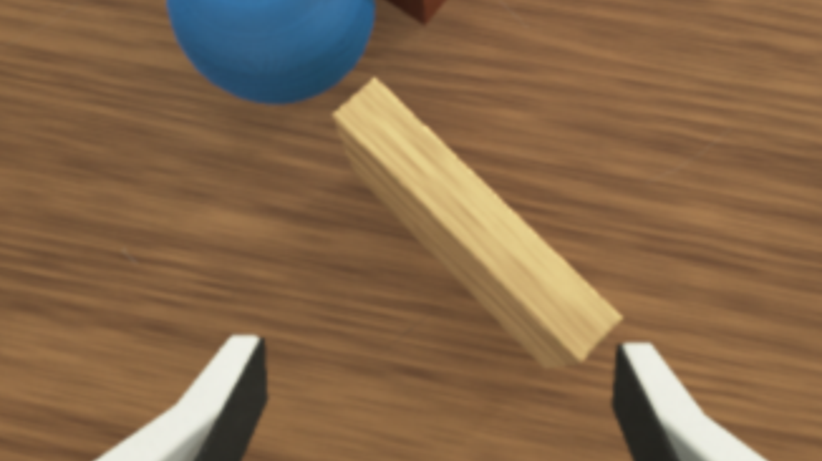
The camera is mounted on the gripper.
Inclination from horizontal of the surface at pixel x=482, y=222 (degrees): 0
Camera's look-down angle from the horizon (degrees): 78
